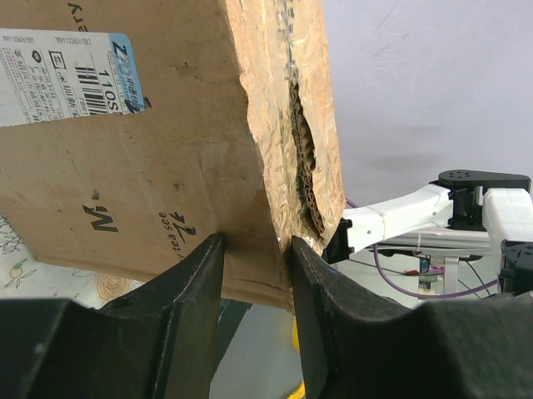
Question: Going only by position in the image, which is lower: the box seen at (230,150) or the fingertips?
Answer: the fingertips

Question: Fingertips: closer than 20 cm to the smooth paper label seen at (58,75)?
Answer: yes

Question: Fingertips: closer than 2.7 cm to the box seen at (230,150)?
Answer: no

